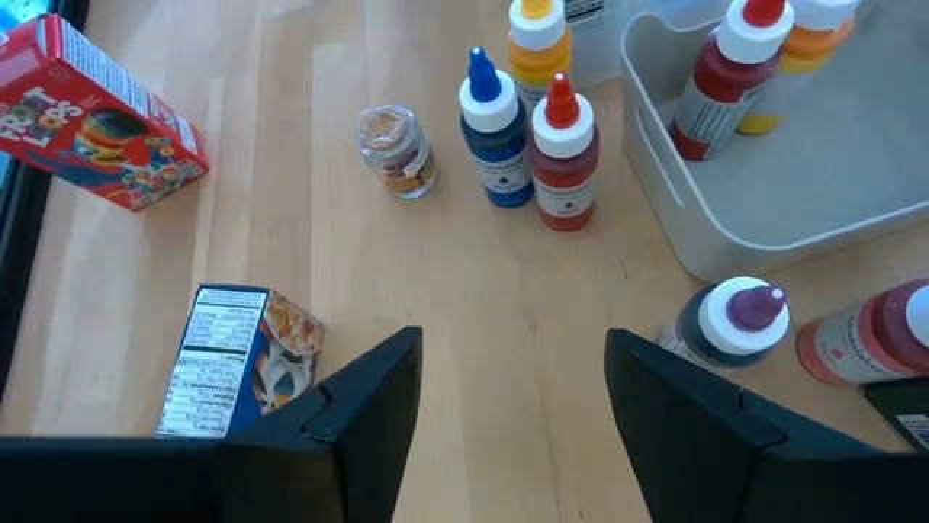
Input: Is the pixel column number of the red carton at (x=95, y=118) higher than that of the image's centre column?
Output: No
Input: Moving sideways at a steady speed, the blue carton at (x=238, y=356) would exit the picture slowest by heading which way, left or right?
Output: Right
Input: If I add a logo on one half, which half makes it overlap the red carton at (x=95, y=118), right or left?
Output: Left
